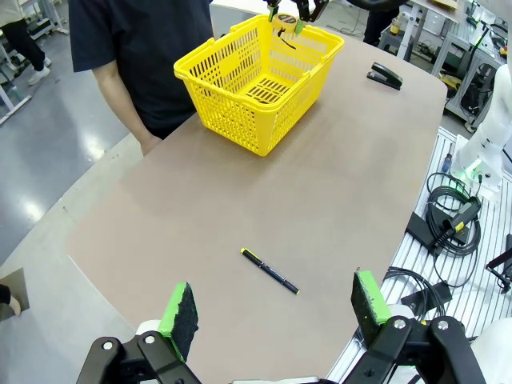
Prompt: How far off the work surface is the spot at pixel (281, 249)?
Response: 0 millimeters

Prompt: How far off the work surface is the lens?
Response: 524 millimeters

